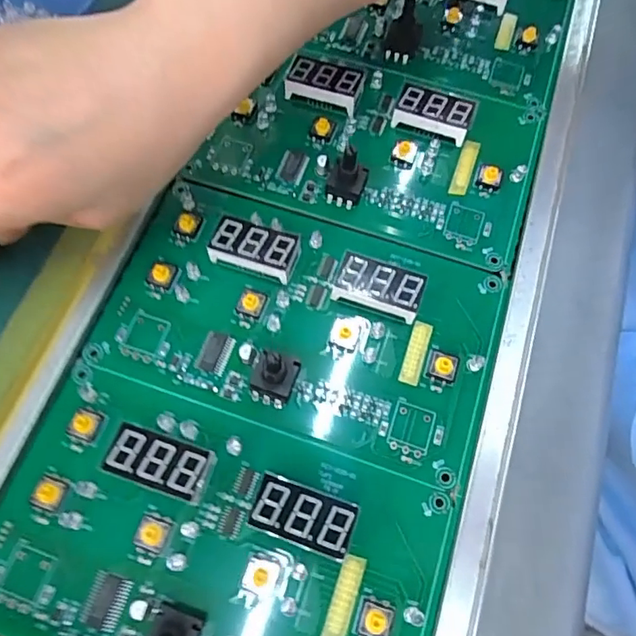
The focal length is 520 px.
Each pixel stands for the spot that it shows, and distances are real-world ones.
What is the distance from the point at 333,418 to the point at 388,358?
1.40 inches

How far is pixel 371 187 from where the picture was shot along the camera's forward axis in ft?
0.842

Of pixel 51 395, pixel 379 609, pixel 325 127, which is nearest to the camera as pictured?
pixel 379 609

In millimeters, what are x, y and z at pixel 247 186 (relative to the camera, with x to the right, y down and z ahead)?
(-35, -65, 258)

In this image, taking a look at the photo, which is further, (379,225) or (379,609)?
(379,225)

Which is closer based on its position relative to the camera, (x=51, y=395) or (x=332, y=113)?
(x=51, y=395)

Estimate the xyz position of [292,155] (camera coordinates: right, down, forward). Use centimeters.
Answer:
(-1.3, -8.2, 26.1)

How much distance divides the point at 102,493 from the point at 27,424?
1.66 inches

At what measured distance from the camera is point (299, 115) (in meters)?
0.278

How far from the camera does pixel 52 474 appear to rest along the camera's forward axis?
201mm

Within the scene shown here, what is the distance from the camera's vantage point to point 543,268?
0.238 m

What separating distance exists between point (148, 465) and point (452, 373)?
0.419 feet

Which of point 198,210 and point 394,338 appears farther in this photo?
point 198,210

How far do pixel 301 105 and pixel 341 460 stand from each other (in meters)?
0.186

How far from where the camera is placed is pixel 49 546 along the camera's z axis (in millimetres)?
192

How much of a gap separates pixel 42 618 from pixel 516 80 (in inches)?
13.12

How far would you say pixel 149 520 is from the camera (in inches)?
7.59

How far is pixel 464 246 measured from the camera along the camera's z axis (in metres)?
0.247

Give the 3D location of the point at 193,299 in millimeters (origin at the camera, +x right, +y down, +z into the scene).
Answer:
(-56, -8, 233)

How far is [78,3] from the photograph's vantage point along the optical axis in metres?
0.264

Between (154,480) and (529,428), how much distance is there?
0.480 ft

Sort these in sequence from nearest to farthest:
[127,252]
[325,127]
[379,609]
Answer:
[379,609] < [127,252] < [325,127]

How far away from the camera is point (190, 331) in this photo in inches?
8.93
